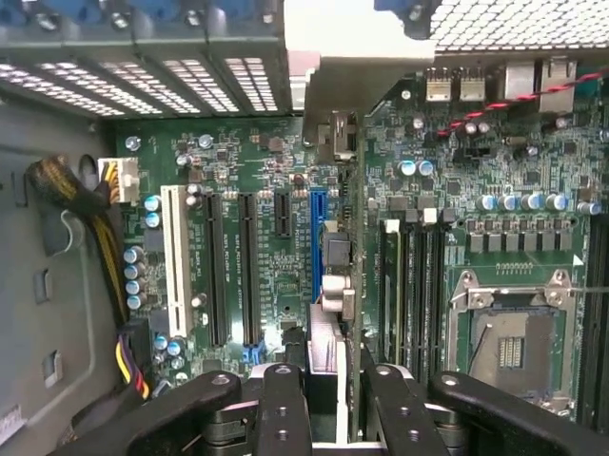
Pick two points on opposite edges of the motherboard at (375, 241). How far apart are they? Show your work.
Actual size ≈ 27.4 cm
Edge pixels: (124, 229), (587, 252)
Size in pixels = √((587 - 124)² + (252 - 229)²) = 464 px
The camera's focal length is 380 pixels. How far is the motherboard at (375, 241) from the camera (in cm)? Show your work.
Depth = focal length × actual size / size in pixels = 380 × 27.4 / 464 = 22.4 cm
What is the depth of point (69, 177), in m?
0.151
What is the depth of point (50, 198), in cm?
14.9
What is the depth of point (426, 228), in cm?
21.4
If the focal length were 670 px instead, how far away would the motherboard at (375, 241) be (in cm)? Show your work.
Depth = focal length × actual size / size in pixels = 670 × 27.4 / 464 = 39.6 cm
